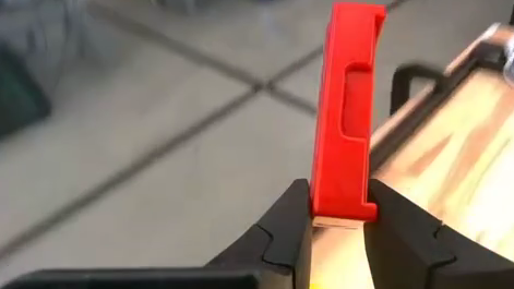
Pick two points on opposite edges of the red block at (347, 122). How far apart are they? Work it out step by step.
Real size ≈ 6.0 cm
Opposite edges: (342, 224), (353, 3)
Apparent size = √((353 - 342)² + (224 - 3)²) = 221 px
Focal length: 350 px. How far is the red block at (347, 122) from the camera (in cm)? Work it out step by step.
Distance = focal length × real size / apparent size = 350 × 6.0 / 221 = 9.5 cm
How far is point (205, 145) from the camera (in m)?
2.07
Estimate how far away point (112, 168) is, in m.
2.02
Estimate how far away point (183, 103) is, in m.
2.45
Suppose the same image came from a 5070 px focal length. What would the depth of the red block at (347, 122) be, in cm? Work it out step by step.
Distance = focal length × real size / apparent size = 5070 × 6.0 / 221 = 137.6 cm
